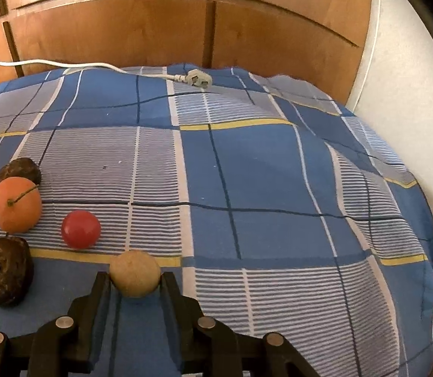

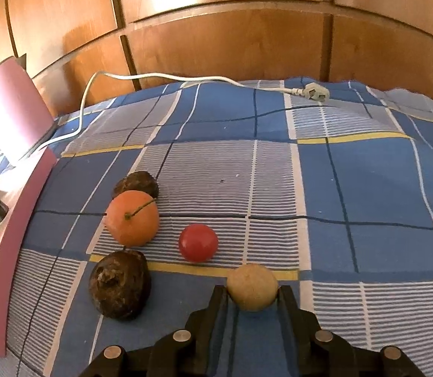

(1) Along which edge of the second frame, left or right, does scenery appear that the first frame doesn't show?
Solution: Left.
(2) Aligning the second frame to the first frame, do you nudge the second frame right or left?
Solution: Left.
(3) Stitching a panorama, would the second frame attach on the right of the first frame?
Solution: No.
